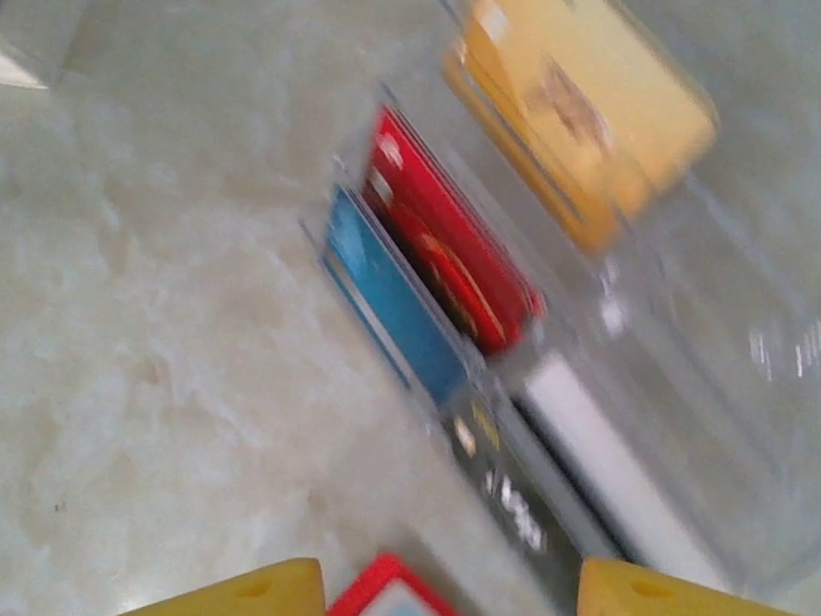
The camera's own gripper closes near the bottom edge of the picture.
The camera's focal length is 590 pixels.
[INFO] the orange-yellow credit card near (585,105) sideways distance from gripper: right by 3.9 cm
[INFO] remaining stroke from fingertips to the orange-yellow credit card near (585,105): 11.8 cm
